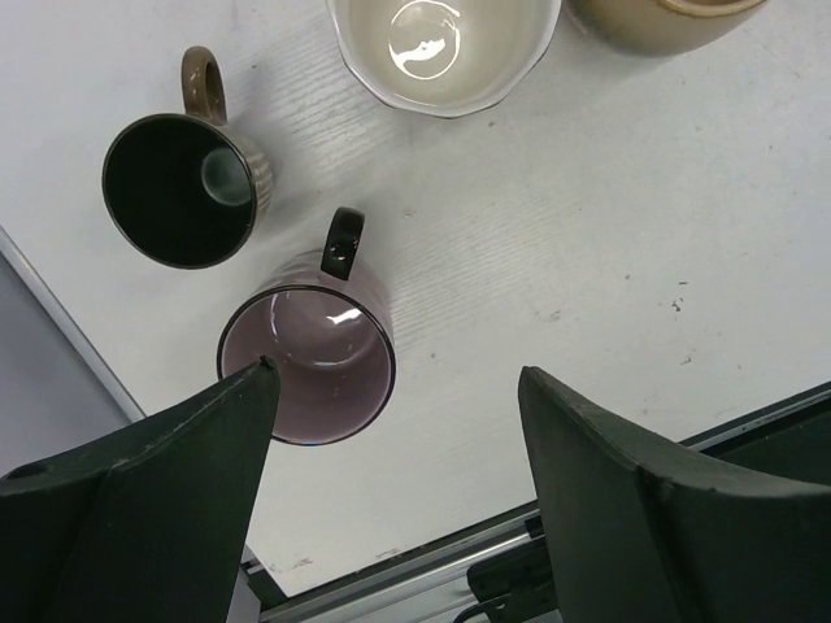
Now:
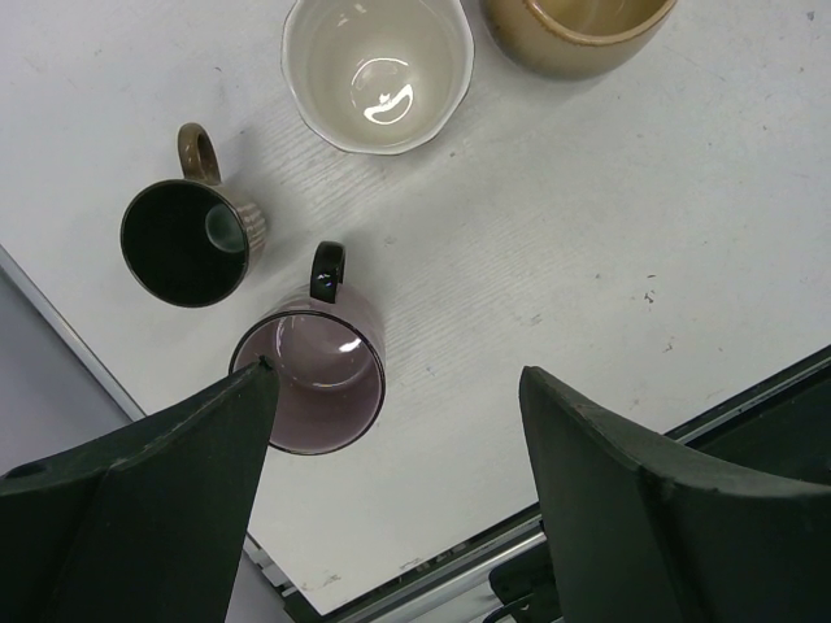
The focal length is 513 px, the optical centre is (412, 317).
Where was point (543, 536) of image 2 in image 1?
[527, 537]
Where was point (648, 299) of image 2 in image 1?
[675, 307]
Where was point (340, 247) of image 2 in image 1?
[360, 216]
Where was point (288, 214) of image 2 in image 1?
[298, 169]
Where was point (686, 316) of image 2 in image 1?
[711, 328]
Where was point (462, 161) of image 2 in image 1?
[502, 133]
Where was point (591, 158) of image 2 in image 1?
[642, 148]
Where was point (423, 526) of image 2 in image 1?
[406, 517]
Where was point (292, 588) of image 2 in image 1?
[259, 566]
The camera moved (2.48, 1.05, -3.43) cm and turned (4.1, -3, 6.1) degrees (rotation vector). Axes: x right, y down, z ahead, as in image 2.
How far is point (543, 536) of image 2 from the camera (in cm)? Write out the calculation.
Match in image 1: (527, 537)
Lens distortion: small
Corrected for the turn = (527, 537) rotated by (-4.1, 3, -6.1) degrees = (586, 570)
Parallax in x = 586 - 543 = 43 px
Pixels from centre = 586 - 412 = 174 px
Depth = (focal length × move right - pixels from centre × move ahead) / parallax = (513 × 2.48 - 174 × (-3.43)) / 43 = (1272.24 - (-596.82)) / 43 = 1869.06 / 43 = 43.5 cm
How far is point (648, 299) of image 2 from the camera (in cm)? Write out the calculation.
Match in image 1: (675, 307)
Lens distortion: small
Corrected for the turn = (675, 307) rotated by (-4.1, 3, -6.1) degrees = (709, 314)
Parallax in x = 709 - 648 = 61 px
Pixels from centre = 709 - 412 = 297 px
Depth = (focal length × move right - pixels from centre × move ahead) / parallax = (513 × 2.48 - 297 × (-3.43)) / 61 = (1272.24 - (-1018.71)) / 61 = 2290.95 / 61 = 37.6 cm
